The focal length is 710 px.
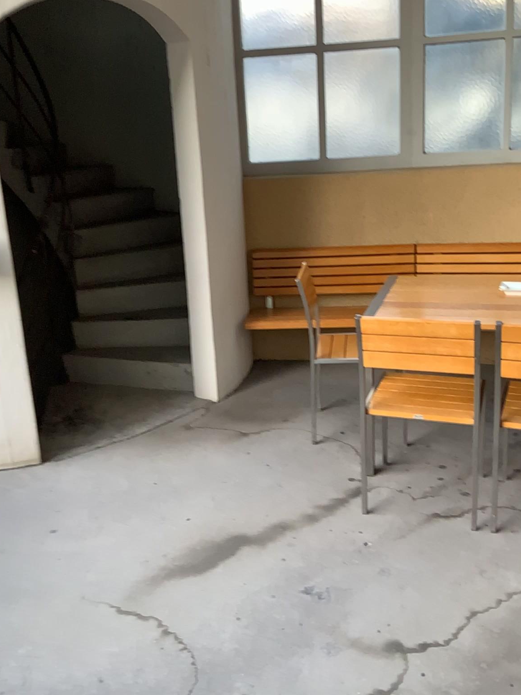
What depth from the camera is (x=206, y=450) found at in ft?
11.9

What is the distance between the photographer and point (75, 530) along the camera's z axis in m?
2.92

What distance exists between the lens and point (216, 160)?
4.20 m

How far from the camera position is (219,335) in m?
4.30

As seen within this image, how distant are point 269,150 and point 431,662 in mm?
3358

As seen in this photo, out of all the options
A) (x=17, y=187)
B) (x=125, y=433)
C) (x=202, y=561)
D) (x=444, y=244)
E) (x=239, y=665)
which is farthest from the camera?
(x=17, y=187)

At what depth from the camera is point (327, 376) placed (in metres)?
4.54

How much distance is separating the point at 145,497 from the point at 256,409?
109 cm

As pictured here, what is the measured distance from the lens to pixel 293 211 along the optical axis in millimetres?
4582

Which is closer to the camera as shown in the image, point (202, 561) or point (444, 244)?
point (202, 561)

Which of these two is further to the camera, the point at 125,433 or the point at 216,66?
the point at 216,66

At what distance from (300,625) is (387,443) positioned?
52.4 inches

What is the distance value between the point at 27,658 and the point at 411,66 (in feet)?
12.5

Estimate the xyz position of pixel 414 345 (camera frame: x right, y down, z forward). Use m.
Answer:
(0.58, -0.01, 2.68)

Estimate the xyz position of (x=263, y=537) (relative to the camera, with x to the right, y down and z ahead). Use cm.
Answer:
(1, 73, 282)

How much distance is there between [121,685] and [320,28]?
382 centimetres

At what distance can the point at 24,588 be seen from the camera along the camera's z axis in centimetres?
258

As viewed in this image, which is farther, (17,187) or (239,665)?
(17,187)

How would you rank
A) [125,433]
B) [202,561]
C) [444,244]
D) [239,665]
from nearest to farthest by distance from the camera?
[239,665], [202,561], [125,433], [444,244]

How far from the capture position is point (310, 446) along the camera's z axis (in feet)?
11.8

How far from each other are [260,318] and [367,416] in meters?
1.76

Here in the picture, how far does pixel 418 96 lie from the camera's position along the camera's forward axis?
443 cm

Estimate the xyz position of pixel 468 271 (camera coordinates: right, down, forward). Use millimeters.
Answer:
(1225, -446, 4191)
